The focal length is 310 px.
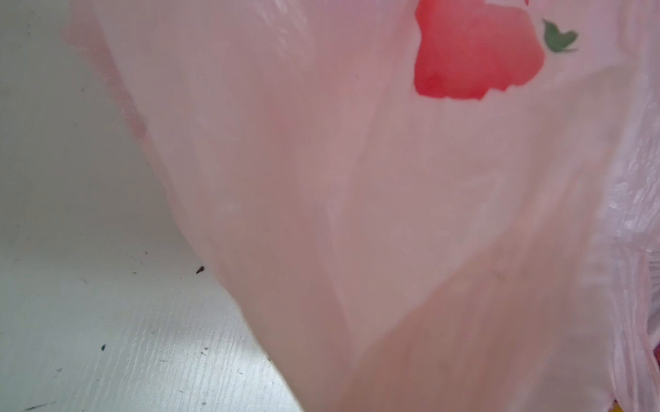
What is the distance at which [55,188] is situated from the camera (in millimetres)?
179

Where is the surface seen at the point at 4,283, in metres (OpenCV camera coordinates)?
(-0.161, 0.036, 0.172)

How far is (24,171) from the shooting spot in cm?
17.6

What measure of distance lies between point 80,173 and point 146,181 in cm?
3.0

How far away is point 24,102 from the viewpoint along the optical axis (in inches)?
6.96

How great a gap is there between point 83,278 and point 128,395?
0.214ft

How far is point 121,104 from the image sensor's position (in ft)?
0.619

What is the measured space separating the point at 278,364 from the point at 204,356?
0.148ft

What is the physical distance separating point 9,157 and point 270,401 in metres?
0.190

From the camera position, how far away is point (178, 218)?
0.637ft

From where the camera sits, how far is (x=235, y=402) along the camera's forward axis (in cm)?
20.0

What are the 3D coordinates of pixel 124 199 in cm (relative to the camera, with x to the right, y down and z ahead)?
(-11.4, -0.3, 18.8)

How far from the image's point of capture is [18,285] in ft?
0.569

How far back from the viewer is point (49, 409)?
6.90 inches

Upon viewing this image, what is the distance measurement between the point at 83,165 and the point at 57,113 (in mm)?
28

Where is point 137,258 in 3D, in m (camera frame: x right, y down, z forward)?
(-0.108, 0.027, 0.188)

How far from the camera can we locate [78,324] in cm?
18.0

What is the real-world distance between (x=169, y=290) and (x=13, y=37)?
5.75 inches
